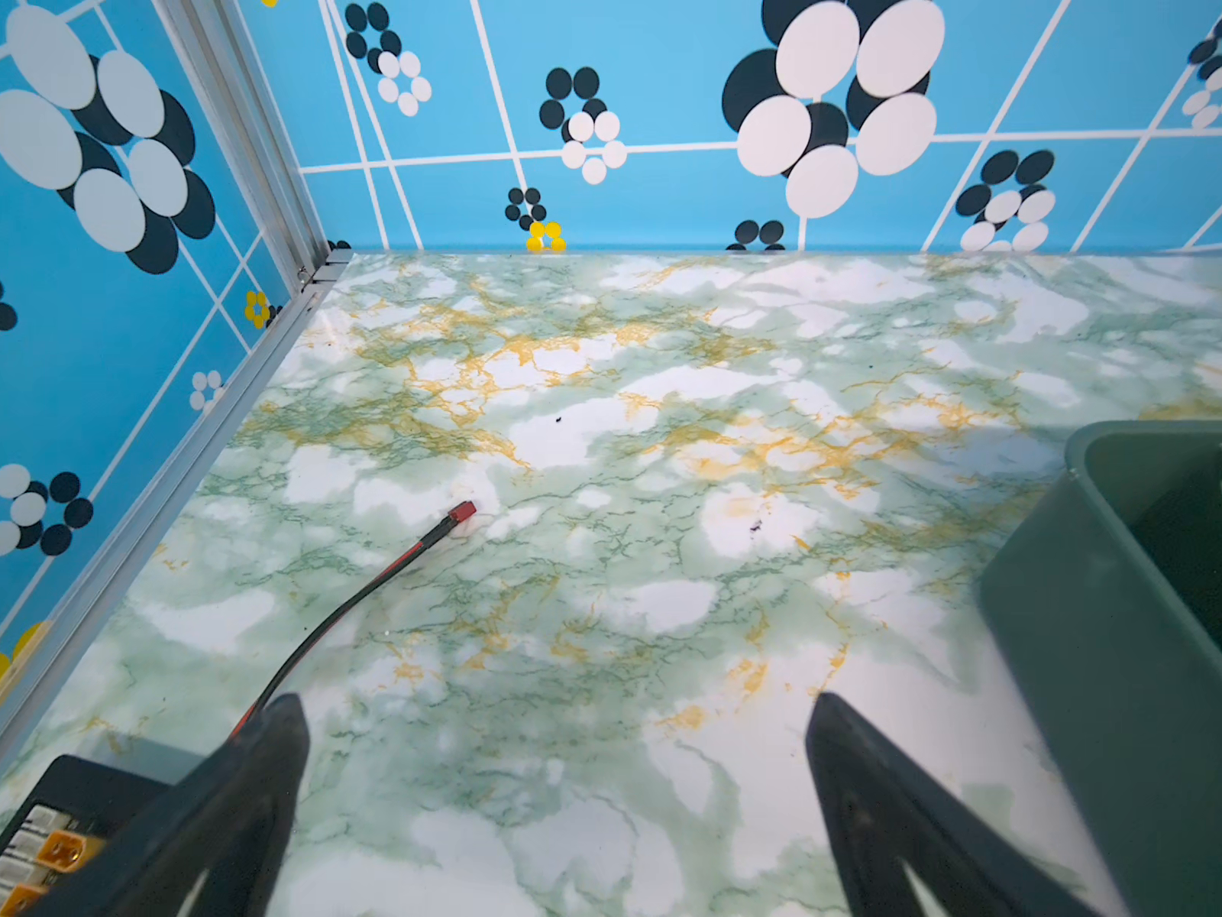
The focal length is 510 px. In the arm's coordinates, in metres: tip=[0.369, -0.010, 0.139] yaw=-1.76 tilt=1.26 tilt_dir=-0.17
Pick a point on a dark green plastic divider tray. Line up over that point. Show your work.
Dark green plastic divider tray: pixel (1140, 701)
Where the gripper would land: (569, 849)
Offset right in the picture ≈ 0.178 m
Offset up in the picture ≈ 0.023 m
Picture right, in the arm's axes = (cos(yaw), sin(yaw)) = (cos(-1.76), sin(-1.76)) = (-0.188, -0.982)
Picture up, in the arm's axes = (-sin(yaw), cos(yaw)) = (0.982, -0.188)
Move = offset right · picture right + offset up · picture up = 0.178 · (-0.188, -0.982) + 0.023 · (0.982, -0.188) = (-0.011, -0.179) m
New position = tip + move = (0.369, -0.010) + (-0.011, -0.179) = (0.358, -0.189) m
Distance to move = √((-0.011)² + (-0.179)²) = 0.179 m
Lined up before the move (within 0.02 m)? 0.179 ≥ 0.02, so no
